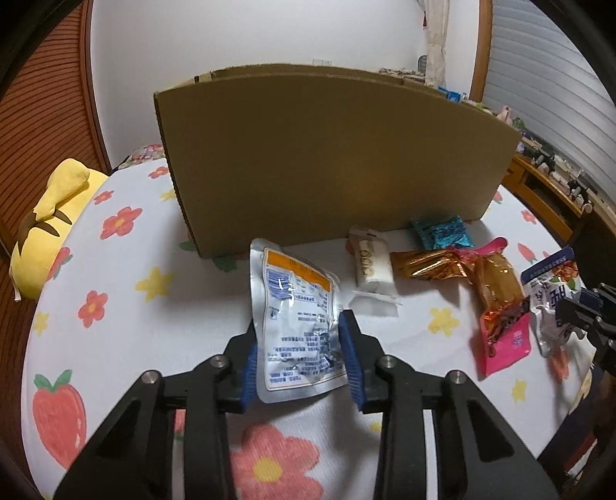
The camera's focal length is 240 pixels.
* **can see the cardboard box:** yes
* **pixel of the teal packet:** (441, 231)
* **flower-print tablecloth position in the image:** (116, 292)
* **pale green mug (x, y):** not in frame
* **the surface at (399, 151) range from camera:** 13.5cm
